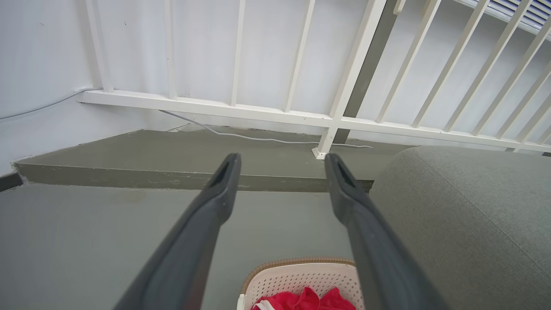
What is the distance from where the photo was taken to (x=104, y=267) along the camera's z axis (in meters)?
0.467

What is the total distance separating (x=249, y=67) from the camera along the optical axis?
0.889 m

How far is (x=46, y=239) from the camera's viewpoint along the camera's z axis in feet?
1.582

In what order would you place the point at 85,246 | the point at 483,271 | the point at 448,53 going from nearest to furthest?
the point at 483,271 < the point at 85,246 < the point at 448,53

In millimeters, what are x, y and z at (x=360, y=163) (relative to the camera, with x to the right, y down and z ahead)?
(377, 66, 924)

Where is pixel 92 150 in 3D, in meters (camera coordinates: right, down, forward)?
(-0.594, 0.008, 0.666)

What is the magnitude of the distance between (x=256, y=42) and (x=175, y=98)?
39.6 cm

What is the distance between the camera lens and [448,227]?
43.1 cm

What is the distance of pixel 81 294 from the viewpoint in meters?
0.412

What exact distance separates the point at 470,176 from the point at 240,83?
825mm

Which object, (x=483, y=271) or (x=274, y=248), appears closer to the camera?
(x=483, y=271)

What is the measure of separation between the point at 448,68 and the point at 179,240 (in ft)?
3.376

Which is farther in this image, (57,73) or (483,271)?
(57,73)

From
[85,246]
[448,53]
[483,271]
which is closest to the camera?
[483,271]

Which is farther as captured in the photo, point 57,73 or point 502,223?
point 57,73

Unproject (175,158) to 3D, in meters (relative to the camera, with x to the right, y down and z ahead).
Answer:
(-0.340, 0.034, 0.719)

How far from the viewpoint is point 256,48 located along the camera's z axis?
853 mm

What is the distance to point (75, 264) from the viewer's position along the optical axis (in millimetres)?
455

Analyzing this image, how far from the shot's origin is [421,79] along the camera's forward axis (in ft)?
3.157

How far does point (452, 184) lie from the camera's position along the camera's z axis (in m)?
0.459

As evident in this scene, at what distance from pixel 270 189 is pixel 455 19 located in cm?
102.3

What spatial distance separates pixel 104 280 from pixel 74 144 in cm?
46.5

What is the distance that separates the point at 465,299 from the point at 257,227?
494 millimetres
